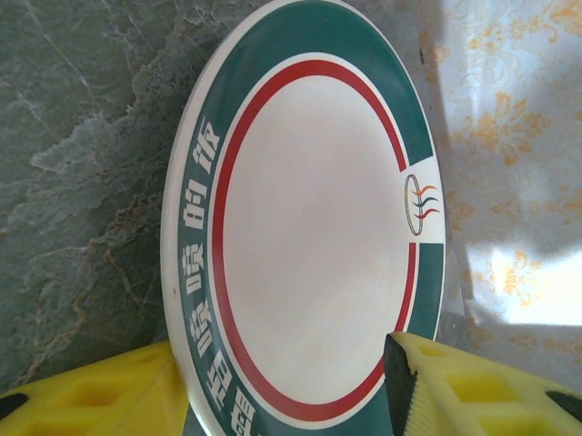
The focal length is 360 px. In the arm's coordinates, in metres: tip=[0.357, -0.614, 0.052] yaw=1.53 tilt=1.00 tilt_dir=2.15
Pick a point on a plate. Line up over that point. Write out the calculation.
Plate: pixel (304, 213)
Where the gripper would land: (240, 338)
Offset right in the picture ≈ 0.033 m
Offset up in the picture ≈ 0.039 m
Picture right, in the arm's axes = (cos(yaw), sin(yaw)) = (cos(1.53), sin(1.53)) = (0.041, 0.999)
Picture up, in the arm's axes = (-sin(yaw), cos(yaw)) = (-0.999, 0.041)
Move = offset right × picture right + offset up × picture up = 0.033 × (0.041, 0.999) + 0.039 × (-0.999, 0.041) = (-0.038, 0.035) m
New position = tip + move = (0.357, -0.614) + (-0.038, 0.035) = (0.319, -0.579) m
Distance to move = √((-0.038)² + 0.035²) = 0.052 m
Lined up already (within 0.02 m)? 0.052 ≥ 0.02, so no
